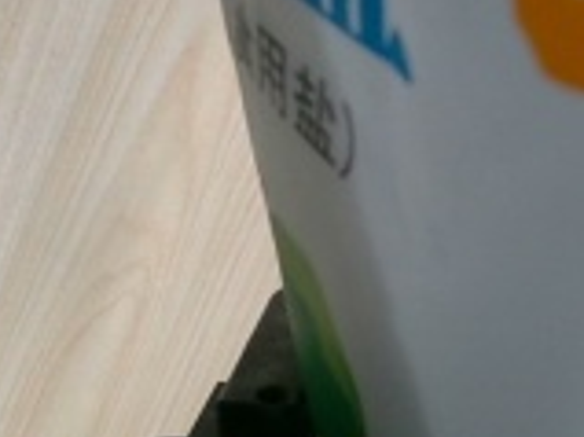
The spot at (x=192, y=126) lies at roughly 26.0 centimeters from the camera.
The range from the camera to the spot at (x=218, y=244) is 30.2 centimeters.
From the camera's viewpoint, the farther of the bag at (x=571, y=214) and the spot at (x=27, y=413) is the spot at (x=27, y=413).
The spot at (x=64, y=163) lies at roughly 23.1 centimeters from the camera.
